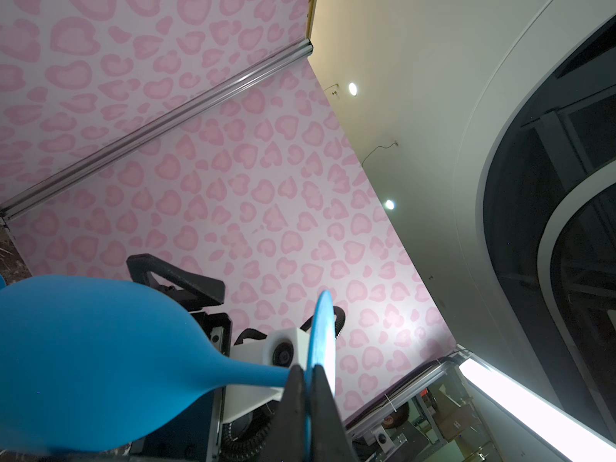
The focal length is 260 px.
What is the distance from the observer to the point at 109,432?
0.107m

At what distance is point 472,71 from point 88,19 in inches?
73.08

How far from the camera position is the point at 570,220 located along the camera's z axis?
1.503m

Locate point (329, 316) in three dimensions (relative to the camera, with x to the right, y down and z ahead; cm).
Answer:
(1.1, 4.2, 13.5)

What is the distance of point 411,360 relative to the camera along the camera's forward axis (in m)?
0.843

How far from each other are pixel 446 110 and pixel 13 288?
87.54 inches

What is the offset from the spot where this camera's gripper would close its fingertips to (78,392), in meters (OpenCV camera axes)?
(-0.090, 0.010, 0.009)

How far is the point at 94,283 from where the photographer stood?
134 millimetres

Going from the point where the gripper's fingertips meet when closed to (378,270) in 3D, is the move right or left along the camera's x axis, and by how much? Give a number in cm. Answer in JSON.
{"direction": "right", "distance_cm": 23.2}

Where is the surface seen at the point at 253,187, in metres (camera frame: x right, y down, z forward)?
(-0.170, -0.125, 0.795)

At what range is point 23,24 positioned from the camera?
37.6cm

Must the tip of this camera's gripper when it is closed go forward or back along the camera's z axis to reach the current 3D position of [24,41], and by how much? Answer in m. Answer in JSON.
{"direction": "forward", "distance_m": 0.301}

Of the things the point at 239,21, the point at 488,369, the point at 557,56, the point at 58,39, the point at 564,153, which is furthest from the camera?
the point at 564,153

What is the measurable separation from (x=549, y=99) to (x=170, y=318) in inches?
94.64

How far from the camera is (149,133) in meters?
0.726

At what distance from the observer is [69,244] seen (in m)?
0.727

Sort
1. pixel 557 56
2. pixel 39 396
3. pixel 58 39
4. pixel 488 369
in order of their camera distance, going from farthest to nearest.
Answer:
pixel 557 56
pixel 488 369
pixel 58 39
pixel 39 396

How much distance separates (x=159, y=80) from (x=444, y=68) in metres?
1.786

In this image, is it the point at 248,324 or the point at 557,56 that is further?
the point at 557,56

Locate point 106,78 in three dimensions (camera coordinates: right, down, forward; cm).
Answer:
(-41.6, -29.6, 52.9)

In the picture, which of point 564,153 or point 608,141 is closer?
point 608,141

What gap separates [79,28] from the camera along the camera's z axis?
16.62 inches

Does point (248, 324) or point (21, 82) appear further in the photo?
point (248, 324)

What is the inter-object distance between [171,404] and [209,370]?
0.022 m

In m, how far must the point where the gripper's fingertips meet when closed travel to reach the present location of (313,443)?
0.033

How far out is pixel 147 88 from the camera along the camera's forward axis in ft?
2.006

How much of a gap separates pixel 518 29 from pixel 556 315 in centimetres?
178.3
